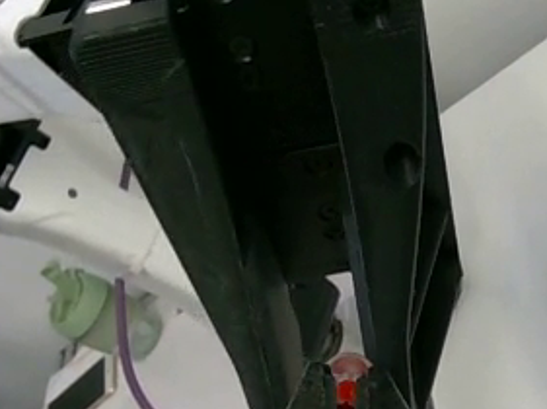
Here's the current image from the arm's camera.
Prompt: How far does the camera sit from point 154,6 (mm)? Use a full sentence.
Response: Point 154,6 lies at roughly 161 mm from the camera.

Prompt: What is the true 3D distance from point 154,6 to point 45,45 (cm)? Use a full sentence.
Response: The Euclidean distance from point 154,6 to point 45,45 measures 15.8 cm.

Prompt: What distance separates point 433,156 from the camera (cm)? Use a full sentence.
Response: The distance between the lens and point 433,156 is 18.9 cm.

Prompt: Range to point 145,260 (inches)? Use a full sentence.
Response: The distance between the lens and point 145,260 is 21.3 in.

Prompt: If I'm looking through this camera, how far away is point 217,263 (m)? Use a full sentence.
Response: Seen from the camera, point 217,263 lies at a depth of 0.175 m.

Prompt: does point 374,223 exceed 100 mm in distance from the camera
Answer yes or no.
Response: yes

